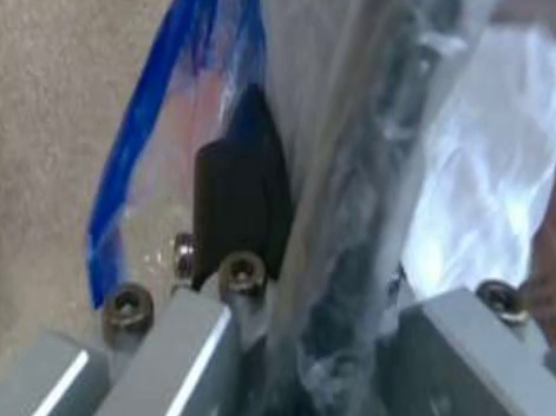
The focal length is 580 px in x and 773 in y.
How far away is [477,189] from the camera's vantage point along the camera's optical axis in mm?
204

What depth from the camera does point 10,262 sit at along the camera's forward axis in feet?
1.255

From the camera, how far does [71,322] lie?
402 millimetres

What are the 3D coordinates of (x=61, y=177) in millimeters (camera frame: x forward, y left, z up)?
(388, 151, 16)

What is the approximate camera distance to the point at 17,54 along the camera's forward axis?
366 mm

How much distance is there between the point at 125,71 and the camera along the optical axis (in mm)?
397

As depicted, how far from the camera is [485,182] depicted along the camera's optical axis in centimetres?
20.4

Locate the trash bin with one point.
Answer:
[406,0]

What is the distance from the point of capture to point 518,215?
0.687ft

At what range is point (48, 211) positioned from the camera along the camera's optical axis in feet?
1.274
